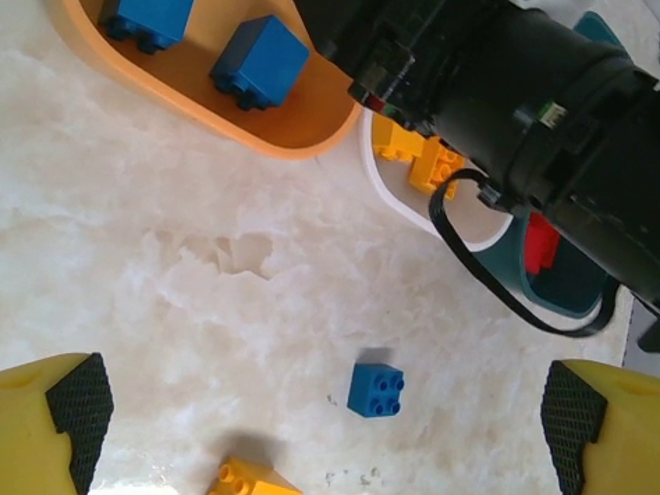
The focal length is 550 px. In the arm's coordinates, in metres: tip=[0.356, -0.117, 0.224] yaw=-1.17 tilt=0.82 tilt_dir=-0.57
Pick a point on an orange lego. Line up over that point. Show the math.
Orange lego: at (245, 488)
Going straight down, the gripper lands at: (24, 246)
Offset right in the image ≈ 0.103 m
Offset up in the image ≈ -0.141 m
Image right, in the arm's axes = (cos(yaw), sin(yaw)) = (cos(-1.17), sin(-1.17)) = (0.390, -0.921)
Image up, in the arm's axes = (-sin(yaw), cos(yaw)) = (0.921, 0.390)
Move = offset right × image right + offset up × image up = 0.103 × (0.390, -0.921) + (-0.141) × (0.921, 0.390) = (-0.090, -0.150) m
Target = tip + move = (0.356, -0.117) + (-0.090, -0.150) = (0.266, -0.267) m
Distance to move = √((-0.090)² + (-0.150)²) = 0.175 m
Lined up before the move (within 0.02 m)? 0.175 ≥ 0.02, so no
